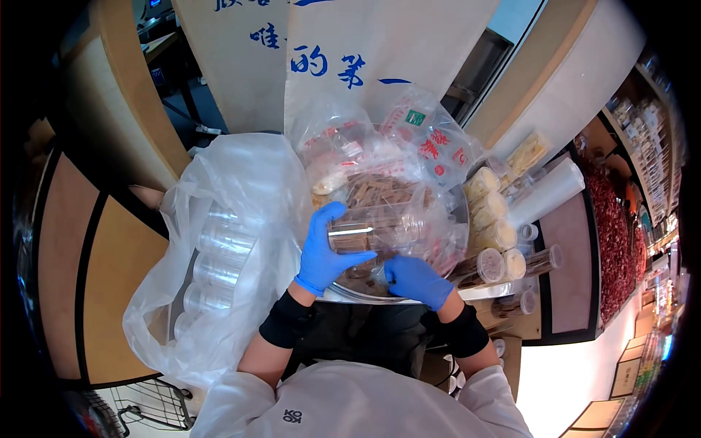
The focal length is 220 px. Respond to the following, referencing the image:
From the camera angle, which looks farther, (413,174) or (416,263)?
(413,174)

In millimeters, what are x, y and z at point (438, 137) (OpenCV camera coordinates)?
(203, -193, 495)

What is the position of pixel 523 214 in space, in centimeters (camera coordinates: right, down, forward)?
(55.9, -0.8, 59.2)

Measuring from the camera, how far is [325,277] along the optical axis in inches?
13.81

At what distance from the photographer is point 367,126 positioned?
1.825 feet

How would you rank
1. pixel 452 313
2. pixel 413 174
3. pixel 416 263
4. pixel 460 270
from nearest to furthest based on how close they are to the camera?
pixel 452 313 < pixel 416 263 < pixel 460 270 < pixel 413 174

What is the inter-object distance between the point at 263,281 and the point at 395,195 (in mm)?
359

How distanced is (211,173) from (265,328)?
283 millimetres

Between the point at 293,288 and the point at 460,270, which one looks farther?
the point at 460,270

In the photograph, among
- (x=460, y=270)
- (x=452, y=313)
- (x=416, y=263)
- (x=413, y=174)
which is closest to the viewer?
(x=452, y=313)

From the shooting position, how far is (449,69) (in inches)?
19.70

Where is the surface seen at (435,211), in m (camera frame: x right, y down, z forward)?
(0.195, -0.015, 0.517)

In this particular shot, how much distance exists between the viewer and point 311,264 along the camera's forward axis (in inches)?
13.69

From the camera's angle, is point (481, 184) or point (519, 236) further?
point (519, 236)

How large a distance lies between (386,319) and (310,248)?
33.8cm

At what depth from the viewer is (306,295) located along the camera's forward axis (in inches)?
13.67

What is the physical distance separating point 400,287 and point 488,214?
28.6 cm

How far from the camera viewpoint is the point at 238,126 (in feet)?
3.262

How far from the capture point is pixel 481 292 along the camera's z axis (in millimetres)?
524

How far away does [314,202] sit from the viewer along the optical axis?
1.810ft

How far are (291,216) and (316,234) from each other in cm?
7.9

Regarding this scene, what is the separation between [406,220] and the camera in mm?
455

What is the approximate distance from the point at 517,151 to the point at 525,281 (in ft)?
1.366
